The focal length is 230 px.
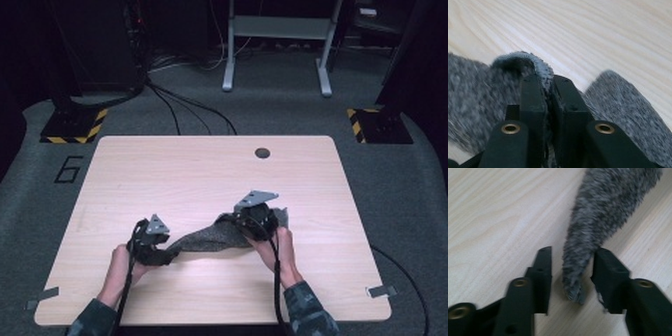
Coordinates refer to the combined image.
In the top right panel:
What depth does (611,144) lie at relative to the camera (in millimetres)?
69

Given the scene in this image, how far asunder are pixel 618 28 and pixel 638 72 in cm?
5.7

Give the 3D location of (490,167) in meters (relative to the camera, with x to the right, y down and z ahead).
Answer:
(-0.018, 0.021, 0.055)

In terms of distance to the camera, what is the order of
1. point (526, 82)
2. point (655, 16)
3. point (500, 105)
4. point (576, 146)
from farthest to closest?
1. point (655, 16)
2. point (500, 105)
3. point (526, 82)
4. point (576, 146)

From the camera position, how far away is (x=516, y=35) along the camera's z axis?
0.233 m

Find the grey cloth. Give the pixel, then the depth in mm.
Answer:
(455, 94), 161 mm

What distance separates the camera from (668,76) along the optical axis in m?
0.234

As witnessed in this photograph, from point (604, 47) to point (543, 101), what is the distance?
167mm

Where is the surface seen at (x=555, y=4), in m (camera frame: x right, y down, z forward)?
(-0.006, -0.093, 0.264)

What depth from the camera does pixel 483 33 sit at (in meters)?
0.228

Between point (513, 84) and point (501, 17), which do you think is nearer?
point (513, 84)

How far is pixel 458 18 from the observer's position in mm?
234

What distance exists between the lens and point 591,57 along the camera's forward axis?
0.232 meters

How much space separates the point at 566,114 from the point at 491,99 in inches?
3.97

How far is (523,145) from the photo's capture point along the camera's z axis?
0.211 ft

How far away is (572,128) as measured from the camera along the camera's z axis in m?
0.081

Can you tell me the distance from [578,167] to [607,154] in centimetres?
2.4

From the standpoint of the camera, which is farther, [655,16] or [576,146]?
[655,16]
